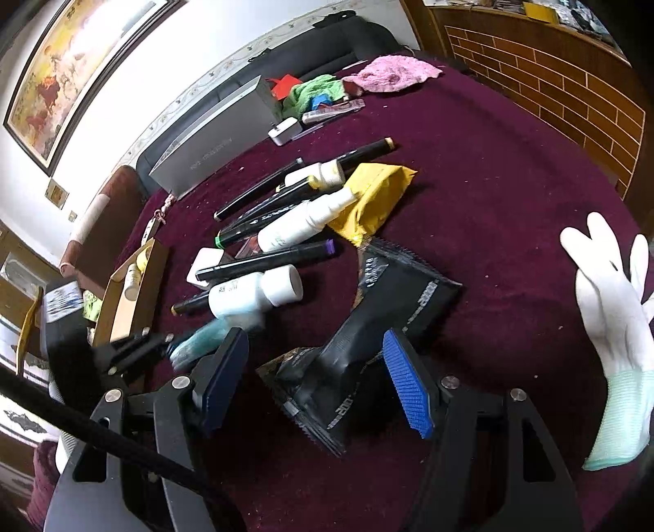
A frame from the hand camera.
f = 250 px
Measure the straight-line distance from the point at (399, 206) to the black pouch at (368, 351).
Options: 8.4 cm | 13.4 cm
13.4 cm
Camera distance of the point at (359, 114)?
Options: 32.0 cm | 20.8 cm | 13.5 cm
32.0 cm
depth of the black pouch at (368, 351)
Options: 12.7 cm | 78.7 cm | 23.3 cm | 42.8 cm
12.7 cm
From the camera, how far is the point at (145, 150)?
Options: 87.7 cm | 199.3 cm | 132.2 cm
132.2 cm
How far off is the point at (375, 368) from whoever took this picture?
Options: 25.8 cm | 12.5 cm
12.5 cm
